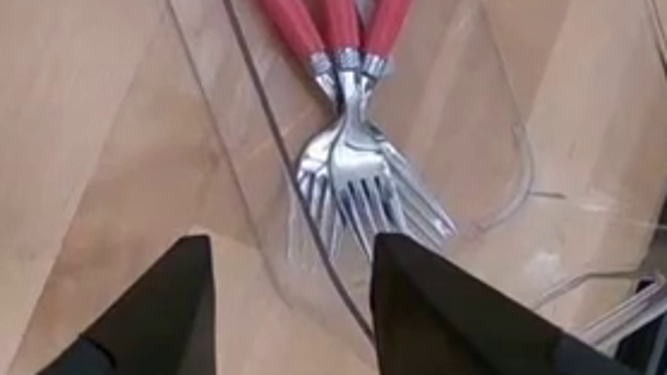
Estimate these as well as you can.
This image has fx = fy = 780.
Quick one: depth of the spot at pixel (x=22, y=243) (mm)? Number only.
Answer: 293
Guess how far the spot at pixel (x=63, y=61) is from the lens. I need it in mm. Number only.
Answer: 297
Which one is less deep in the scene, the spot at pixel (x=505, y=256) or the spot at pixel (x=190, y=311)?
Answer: spot at pixel (x=190, y=311)
